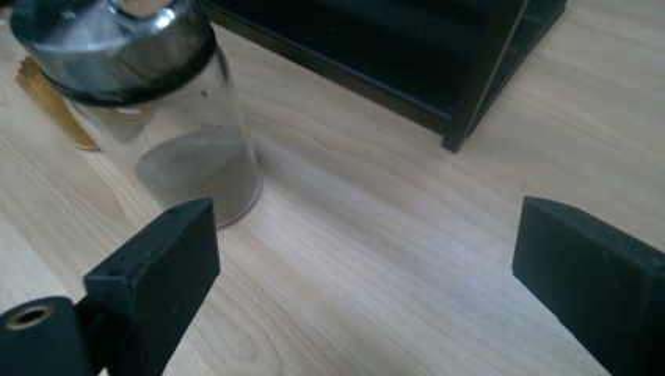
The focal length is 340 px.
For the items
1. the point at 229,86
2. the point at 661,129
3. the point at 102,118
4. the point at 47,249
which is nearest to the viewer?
the point at 102,118

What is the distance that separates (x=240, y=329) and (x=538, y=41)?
27.6 centimetres

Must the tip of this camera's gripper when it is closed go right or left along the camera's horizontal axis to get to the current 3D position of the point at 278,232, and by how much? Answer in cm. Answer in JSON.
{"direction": "left", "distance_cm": 3.4}

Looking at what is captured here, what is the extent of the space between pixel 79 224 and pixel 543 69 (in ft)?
0.969

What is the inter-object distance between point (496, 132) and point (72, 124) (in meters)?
0.232

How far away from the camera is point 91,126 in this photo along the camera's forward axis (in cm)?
10.6

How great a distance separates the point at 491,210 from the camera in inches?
6.58

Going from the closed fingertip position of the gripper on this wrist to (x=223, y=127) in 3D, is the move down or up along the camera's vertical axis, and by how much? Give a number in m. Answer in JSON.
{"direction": "up", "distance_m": 0.031}

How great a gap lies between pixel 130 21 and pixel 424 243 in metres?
0.137

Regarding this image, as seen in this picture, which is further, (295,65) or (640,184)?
(295,65)

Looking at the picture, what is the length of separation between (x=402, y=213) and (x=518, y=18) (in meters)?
0.092

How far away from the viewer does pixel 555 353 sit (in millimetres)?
131

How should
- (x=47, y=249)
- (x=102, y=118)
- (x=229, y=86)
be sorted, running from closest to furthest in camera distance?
(x=102, y=118), (x=229, y=86), (x=47, y=249)

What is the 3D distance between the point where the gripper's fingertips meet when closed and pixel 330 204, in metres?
0.058

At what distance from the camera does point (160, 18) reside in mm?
89

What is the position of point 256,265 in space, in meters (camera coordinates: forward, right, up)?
(0.152, -0.033, -0.034)

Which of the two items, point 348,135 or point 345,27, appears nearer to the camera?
point 348,135

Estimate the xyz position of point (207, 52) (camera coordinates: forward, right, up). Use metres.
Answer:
(0.104, -0.038, 0.042)

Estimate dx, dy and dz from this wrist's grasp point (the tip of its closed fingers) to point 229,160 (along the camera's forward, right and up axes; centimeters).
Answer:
(2.2, -4.9, 2.0)

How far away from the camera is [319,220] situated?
16.5cm

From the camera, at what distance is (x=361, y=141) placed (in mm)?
194

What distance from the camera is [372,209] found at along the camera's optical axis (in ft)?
0.553

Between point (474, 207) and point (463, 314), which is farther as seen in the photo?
point (474, 207)

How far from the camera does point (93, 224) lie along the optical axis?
16.6 cm

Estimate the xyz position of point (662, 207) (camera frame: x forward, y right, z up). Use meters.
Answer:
(0.168, 0.164, -0.009)

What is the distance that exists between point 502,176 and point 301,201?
10.6 centimetres

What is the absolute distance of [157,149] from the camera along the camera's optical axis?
0.113 m
